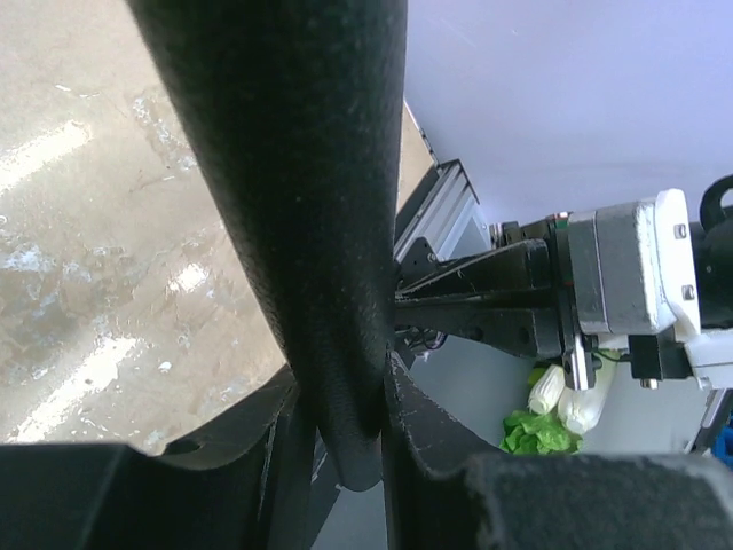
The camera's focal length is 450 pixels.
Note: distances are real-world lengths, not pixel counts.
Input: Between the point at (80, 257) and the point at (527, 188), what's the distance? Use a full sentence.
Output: The distance from the point at (80, 257) to the point at (527, 188) is 66.6 centimetres.
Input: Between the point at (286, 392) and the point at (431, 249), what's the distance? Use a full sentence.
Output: The distance from the point at (286, 392) to the point at (431, 249) is 61.2 centimetres.
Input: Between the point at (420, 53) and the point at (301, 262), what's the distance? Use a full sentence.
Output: The distance from the point at (420, 53) to the point at (301, 262) is 71.6 centimetres.
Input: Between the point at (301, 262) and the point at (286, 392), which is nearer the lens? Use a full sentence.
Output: The point at (286, 392) and the point at (301, 262) differ in depth, and the closer of them is the point at (301, 262).
